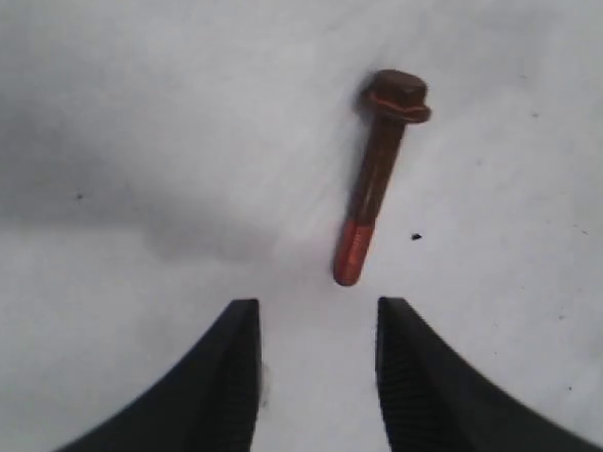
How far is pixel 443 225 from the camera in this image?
0.171 meters

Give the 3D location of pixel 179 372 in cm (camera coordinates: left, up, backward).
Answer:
(2.0, -2.4, -8.6)

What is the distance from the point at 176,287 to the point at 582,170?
0.149 m

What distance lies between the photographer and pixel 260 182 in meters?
0.133

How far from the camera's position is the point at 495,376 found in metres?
0.245

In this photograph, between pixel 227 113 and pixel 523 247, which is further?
pixel 523 247

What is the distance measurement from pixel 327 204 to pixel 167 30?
2.55 inches

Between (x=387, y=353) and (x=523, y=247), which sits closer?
(x=387, y=353)

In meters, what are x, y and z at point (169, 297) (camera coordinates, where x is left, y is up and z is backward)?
(0.036, -0.020, -0.142)

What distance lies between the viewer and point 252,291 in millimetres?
154

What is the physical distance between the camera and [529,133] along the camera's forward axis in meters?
0.162

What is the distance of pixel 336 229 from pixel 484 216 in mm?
59

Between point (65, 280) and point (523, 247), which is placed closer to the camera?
point (65, 280)

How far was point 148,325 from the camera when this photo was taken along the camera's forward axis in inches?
5.69

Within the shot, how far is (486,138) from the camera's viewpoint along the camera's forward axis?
15.6cm

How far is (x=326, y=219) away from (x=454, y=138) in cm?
4.6

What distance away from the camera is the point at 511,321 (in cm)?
22.4
